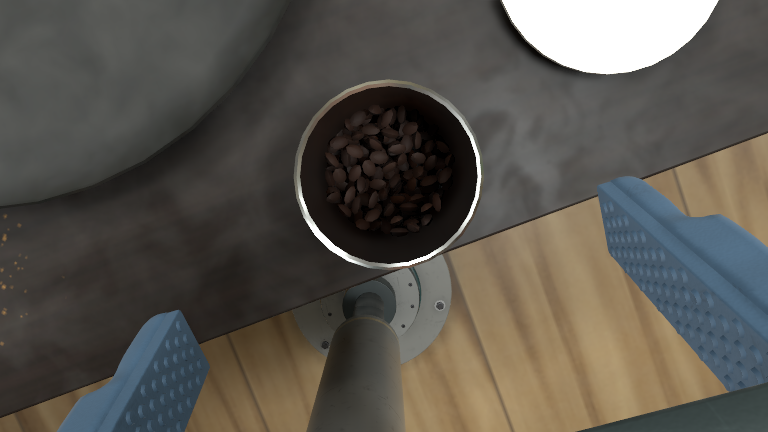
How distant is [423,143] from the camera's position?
0.980ft

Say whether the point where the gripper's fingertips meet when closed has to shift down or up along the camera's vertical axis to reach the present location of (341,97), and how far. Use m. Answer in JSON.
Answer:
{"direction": "up", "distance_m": 0.063}

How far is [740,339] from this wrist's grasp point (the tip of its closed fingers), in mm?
82

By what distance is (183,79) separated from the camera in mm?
320

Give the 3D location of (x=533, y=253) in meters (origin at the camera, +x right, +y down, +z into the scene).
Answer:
(0.359, 0.090, 1.390)

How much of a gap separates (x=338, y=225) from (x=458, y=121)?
3.03 inches

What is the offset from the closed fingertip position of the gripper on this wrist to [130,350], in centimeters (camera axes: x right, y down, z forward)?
(-6.3, 1.5, -1.3)

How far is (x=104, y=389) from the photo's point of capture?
4.92 inches

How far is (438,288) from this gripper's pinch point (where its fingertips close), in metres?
1.217

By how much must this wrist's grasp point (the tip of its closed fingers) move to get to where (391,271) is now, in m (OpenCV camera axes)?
(0.002, 0.015, 0.186)

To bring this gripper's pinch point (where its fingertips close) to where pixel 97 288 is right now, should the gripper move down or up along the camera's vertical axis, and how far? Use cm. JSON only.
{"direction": "down", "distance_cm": 2.5}

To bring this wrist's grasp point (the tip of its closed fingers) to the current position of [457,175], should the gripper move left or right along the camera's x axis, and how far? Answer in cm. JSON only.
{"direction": "right", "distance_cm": 3.3}

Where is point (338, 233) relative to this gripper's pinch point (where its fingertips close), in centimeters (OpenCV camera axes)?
(-2.2, -0.9, 10.5)

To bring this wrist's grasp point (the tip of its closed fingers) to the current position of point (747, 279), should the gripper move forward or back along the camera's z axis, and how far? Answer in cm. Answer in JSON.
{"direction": "back", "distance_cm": 5.9}

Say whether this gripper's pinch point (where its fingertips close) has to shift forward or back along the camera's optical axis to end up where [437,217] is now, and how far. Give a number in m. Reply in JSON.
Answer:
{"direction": "forward", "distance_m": 0.133}

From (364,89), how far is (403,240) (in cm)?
8.2

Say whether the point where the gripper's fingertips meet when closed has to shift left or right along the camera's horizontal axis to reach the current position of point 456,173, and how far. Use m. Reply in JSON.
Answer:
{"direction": "right", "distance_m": 0.033}

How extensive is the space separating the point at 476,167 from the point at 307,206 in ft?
0.229

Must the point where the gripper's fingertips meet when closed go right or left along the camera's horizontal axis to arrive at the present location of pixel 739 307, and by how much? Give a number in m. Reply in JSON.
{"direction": "right", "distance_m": 0.053}

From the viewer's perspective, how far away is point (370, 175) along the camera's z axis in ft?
0.929
